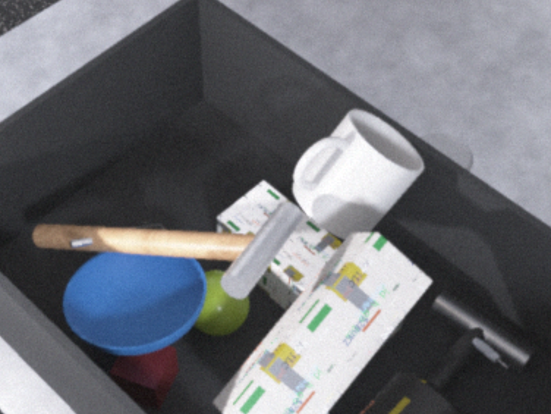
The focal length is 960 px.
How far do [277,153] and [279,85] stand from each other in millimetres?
115

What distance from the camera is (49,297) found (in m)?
1.040

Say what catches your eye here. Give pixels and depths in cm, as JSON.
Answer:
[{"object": "mug", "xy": [355, 173], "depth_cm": 90.2}, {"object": "hammer", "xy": [189, 244], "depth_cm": 89.4}, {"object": "bowl", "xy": [134, 301], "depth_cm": 98.6}]

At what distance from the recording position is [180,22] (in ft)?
3.574

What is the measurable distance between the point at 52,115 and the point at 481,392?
1.739 ft

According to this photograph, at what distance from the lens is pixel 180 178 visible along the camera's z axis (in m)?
1.142

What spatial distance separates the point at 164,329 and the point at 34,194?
0.775 ft

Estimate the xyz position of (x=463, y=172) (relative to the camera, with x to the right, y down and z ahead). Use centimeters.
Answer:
(18.1, -3.3, 94.3)

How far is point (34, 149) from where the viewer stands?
1019 mm

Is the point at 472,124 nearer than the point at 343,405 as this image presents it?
No

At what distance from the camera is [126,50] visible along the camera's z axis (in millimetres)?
1043

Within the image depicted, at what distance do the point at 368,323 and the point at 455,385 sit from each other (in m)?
0.215

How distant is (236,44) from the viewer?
1.089 m

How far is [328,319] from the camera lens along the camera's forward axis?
2.677ft

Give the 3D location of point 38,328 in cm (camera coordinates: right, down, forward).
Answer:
(-21.0, 10.7, 84.0)

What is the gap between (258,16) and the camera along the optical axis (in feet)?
4.305
